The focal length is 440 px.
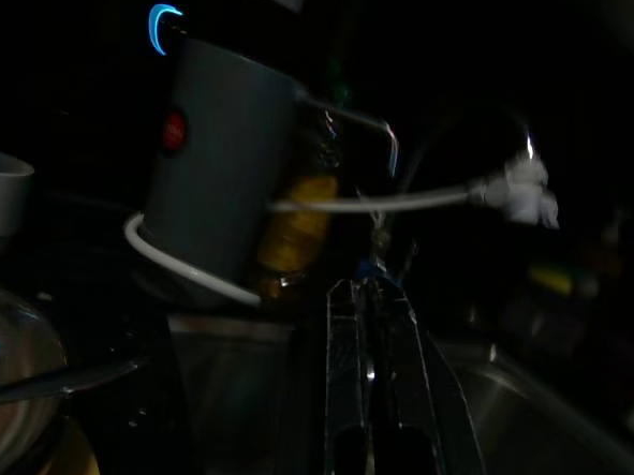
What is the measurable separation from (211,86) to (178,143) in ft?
0.191

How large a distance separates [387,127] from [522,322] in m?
0.591

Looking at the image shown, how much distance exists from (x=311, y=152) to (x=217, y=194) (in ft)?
0.502

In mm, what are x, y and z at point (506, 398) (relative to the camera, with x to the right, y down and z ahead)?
(279, 236, 630)

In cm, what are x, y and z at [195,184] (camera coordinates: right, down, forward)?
(-11.0, -4.8, 40.0)

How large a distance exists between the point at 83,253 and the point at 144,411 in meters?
0.238

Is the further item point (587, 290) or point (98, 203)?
point (587, 290)

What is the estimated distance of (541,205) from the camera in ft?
1.340

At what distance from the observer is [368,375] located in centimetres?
7.3

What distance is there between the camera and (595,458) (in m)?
0.545

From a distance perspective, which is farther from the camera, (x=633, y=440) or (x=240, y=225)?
(x=633, y=440)

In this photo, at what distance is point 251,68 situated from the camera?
376mm

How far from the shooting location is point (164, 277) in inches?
16.36

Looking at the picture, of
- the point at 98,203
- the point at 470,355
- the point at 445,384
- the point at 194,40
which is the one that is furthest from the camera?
the point at 470,355

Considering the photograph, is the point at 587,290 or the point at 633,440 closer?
the point at 633,440

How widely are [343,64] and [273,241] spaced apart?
0.230 m

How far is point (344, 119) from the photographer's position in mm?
391

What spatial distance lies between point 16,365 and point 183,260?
210 millimetres

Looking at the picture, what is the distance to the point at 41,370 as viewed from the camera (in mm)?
203

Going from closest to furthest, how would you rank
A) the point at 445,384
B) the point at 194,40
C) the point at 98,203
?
the point at 445,384, the point at 194,40, the point at 98,203

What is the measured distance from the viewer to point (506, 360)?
2.242ft

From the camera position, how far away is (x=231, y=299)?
1.427 ft

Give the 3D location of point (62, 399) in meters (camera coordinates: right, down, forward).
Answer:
(-0.111, 0.071, 0.192)
